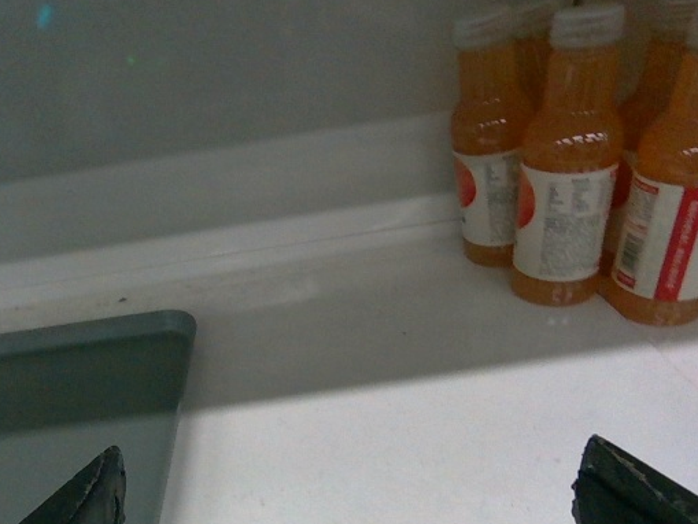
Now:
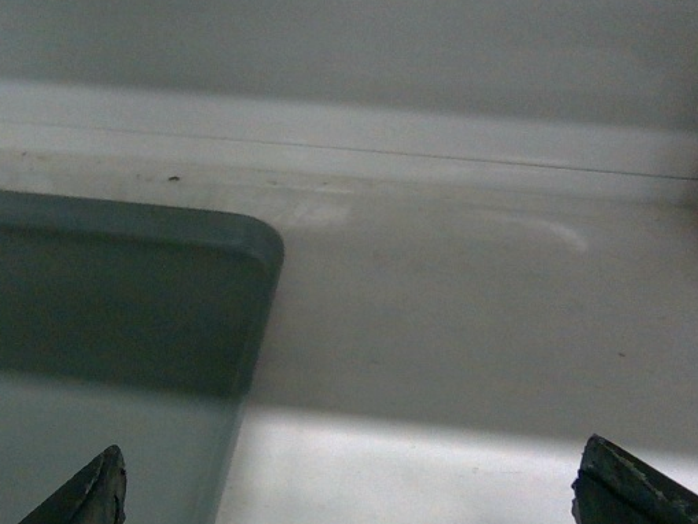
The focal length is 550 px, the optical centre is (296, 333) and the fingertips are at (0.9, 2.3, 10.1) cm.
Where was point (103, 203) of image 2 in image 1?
[76, 325]
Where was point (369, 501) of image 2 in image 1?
[269, 443]
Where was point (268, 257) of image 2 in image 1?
[187, 330]
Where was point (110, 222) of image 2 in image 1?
[82, 335]
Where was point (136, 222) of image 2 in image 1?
[99, 331]
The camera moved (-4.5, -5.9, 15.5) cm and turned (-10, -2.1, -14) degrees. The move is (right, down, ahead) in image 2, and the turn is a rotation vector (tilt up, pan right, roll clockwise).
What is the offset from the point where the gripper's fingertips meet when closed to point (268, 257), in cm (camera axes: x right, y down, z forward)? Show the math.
Same point in image 1: (187, 330)
Lens distortion: small
Without the rotation = (187, 330) rotated by (10, 2.1, 14) degrees = (221, 210)
Shift in x = 221 - 268 = -47 px
Pixels from centre = 221 - 296 = -75 px
Depth = (focal length × move right - pixels from centre × move ahead) / shift = (550 × (-4.5) - (-75) × 15.5) / (-47) = (-2475 - (-1162.5)) / (-47) = -1312.5 / (-47) = 27.9 cm
Right of the camera = (x - centre x) × depth / focal length = (268 - 296) × 27.9 / 550 = -1.4 cm
Down from the camera = (y - centre y) × depth / focal length = (257 - 333) × 27.9 / 550 = -3.9 cm
From the fingertips = (right, down, depth) - fingertips = (-1.4, -3.9, 27.9) - (0.9, 2.3, 10.1) = (-2.3, -6.2, 17.8) cm
Would the fingertips close on that exact spot? no
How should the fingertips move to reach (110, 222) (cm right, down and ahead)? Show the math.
Same point in image 1: (82, 335)
Lens distortion: small
Without the rotation = (82, 335) rotated by (10, 2.1, 14) degrees = (118, 189)
Shift in y = 189 - 222 = -33 px
Pixels from centre = 189 - 333 = -144 px
Depth = (focal length × move down - pixels from centre × move ahead) / shift = (550 × (-5.9) - (-144) × 15.5) / (-33) = (-3245 - (-2232)) / (-33) = -1013 / (-33) = 30.7 cm
Right of the camera = (x - centre x) × depth / focal length = (110 - 296) × 30.7 / 550 = -10.4 cm
Down from the camera = (y - centre y) × depth / focal length = (222 - 333) × 30.7 / 550 = -6.2 cm
From the fingertips = (right, down, depth) - fingertips = (-10.4, -6.2, 30.7) - (0.9, 2.3, 10.1) = (-11.3, -8.5, 20.6) cm
Would the fingertips close on that exact spot? no
